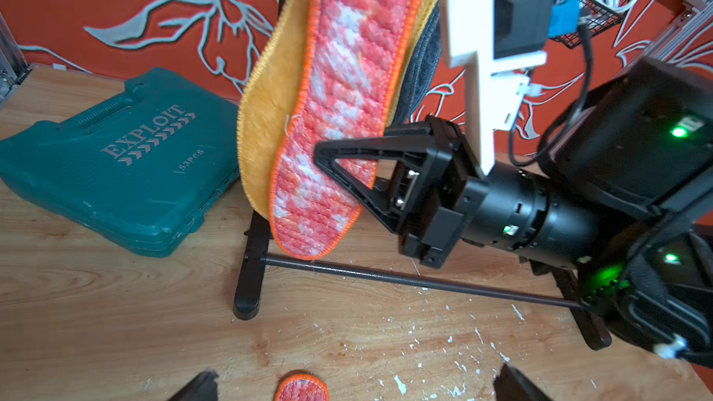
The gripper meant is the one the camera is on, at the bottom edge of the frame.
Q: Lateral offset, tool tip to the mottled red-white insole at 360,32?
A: 7 mm right
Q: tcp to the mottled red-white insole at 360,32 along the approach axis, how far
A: approximately 119 mm
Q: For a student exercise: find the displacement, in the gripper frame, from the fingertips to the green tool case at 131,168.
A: 241 mm left, 12 mm up, 234 mm forward
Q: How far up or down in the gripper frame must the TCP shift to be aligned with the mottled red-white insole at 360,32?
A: 113 mm up
